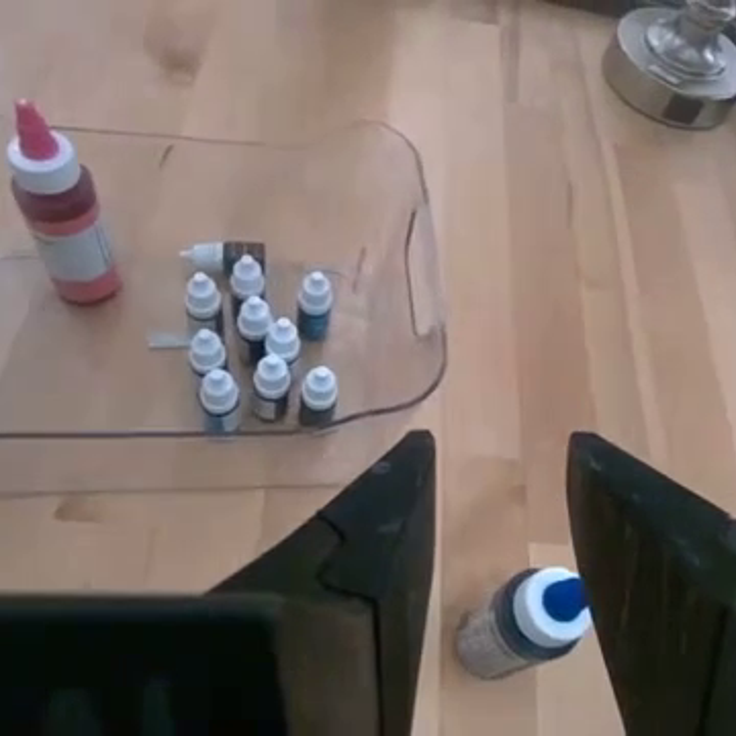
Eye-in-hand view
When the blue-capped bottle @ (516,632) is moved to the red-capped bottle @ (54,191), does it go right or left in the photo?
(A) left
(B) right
(A) left
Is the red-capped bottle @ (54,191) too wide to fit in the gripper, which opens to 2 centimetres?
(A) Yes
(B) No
(A) Yes
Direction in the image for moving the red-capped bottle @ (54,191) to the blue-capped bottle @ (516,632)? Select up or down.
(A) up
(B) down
(B) down
